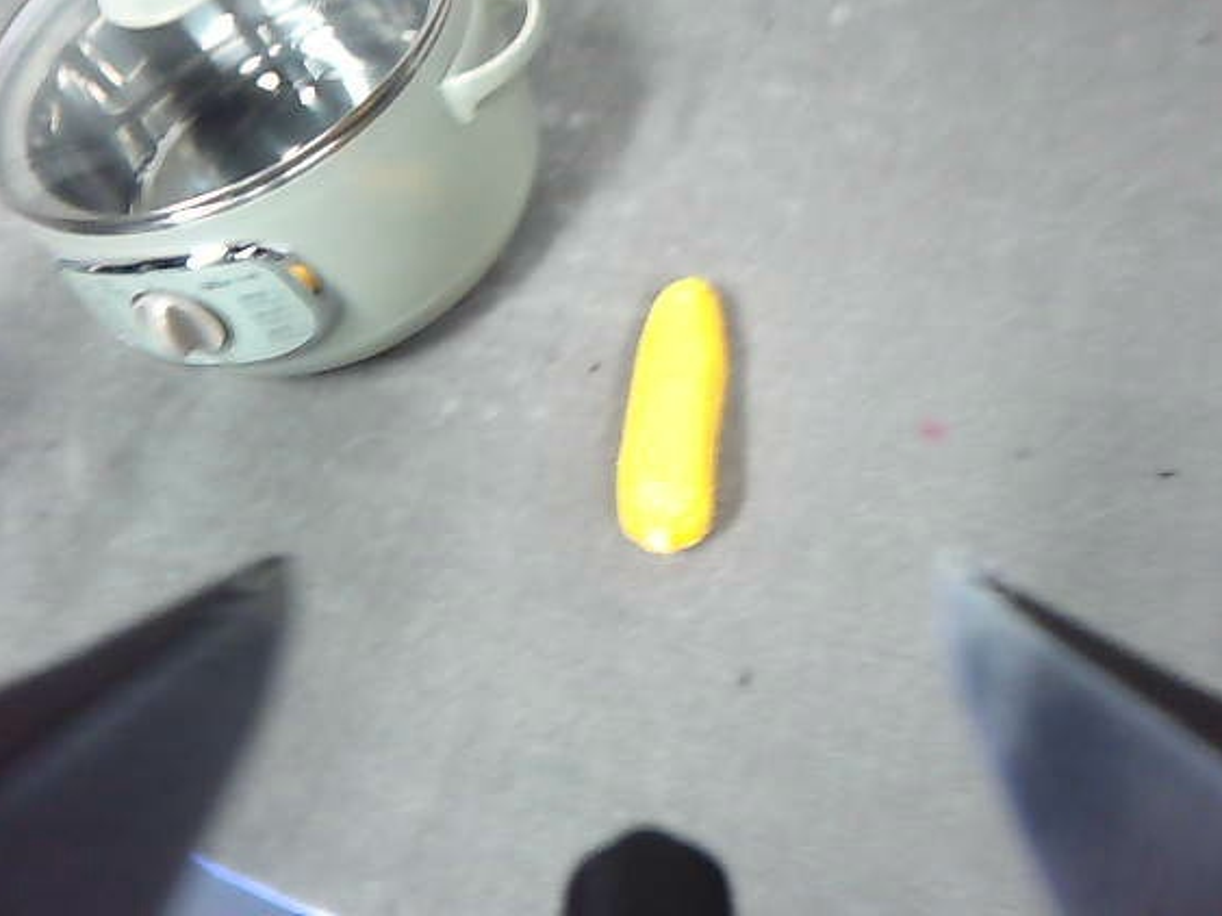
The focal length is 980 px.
The real width of the yellow corn is roughly 4.0 centimetres.
The depth at the lid is 52.3 centimetres.
The pot has a depth from the camera of 55.1 centimetres.
As far as I can tell, the yellow corn is 40.6 centimetres from the camera.
